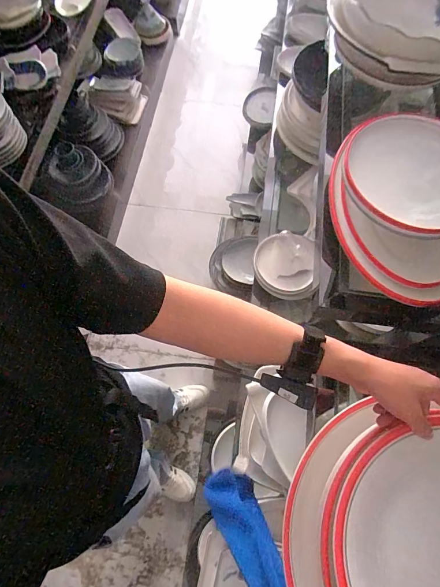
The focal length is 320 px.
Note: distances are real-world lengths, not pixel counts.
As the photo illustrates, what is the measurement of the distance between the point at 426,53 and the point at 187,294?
2.220 ft

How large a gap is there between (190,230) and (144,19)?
1.515 m

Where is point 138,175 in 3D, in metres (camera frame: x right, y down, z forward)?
(-0.492, -0.692, 2.042)

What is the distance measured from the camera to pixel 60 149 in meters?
1.550

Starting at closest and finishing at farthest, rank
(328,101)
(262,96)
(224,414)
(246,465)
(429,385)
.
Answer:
(429,385)
(246,465)
(328,101)
(224,414)
(262,96)

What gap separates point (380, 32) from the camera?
2.165 ft

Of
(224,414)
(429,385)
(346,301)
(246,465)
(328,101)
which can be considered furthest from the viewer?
(224,414)

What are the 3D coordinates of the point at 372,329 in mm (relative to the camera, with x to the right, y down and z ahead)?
(292, 72, 616)

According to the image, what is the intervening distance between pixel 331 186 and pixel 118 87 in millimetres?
1846

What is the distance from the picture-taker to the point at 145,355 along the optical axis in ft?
4.991

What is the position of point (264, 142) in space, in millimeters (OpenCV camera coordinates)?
(226, -747, 1730)

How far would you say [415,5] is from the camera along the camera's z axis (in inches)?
29.87

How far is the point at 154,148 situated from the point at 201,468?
188.5 cm

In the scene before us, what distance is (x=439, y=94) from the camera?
77.9 cm

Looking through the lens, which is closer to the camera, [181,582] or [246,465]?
[246,465]

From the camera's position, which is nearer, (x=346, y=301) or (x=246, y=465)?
(x=346, y=301)

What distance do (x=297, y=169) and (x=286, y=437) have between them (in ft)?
4.074

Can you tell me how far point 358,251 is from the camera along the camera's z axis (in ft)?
1.867

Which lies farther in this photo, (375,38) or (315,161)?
(315,161)

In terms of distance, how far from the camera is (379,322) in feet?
1.998

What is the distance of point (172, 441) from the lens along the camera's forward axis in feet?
4.460

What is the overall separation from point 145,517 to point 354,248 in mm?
1289

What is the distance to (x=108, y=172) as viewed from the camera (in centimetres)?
170.9
